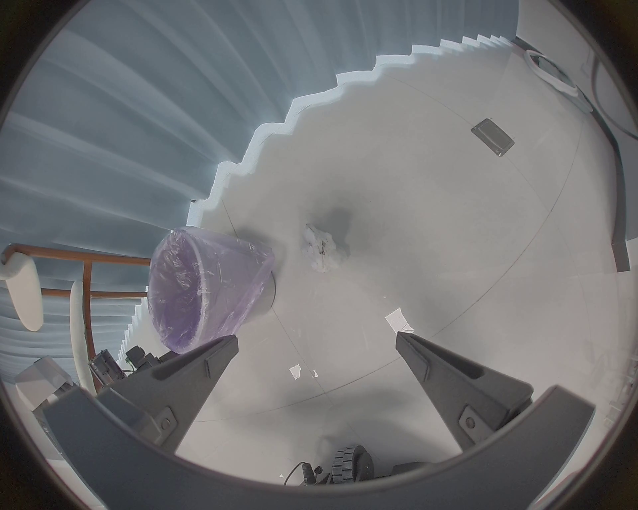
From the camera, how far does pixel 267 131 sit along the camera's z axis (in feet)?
1.83

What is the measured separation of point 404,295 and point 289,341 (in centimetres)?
30.5

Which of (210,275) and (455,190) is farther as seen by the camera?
(455,190)

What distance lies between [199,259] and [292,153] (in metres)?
0.44

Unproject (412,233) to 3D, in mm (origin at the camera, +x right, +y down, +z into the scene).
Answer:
(213, -49, 357)

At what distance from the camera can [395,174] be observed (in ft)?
1.27

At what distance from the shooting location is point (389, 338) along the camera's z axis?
1.113 feet

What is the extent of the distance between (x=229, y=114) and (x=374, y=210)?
54.7 centimetres

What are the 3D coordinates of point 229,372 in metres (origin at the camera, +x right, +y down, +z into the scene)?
(-0.301, 0.398, 0.475)

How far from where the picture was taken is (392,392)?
31.2 cm

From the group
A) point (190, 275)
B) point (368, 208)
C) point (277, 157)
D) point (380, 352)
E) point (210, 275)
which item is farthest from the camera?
point (277, 157)

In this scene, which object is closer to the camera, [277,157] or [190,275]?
[190,275]

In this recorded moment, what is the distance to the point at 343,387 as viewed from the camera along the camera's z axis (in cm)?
35.1

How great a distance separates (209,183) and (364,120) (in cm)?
57.8

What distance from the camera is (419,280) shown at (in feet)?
1.11

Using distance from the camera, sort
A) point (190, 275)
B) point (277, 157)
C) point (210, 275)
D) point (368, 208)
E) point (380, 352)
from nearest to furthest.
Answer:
1. point (210, 275)
2. point (190, 275)
3. point (380, 352)
4. point (368, 208)
5. point (277, 157)

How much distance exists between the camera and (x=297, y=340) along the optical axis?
1.338 feet

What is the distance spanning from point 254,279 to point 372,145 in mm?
456

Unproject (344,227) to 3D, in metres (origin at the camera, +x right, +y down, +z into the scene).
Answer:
(0.066, -0.067, 0.411)

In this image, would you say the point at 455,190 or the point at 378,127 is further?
the point at 378,127

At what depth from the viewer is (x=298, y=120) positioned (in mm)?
523

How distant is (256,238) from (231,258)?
0.23 m

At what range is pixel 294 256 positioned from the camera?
44.5cm
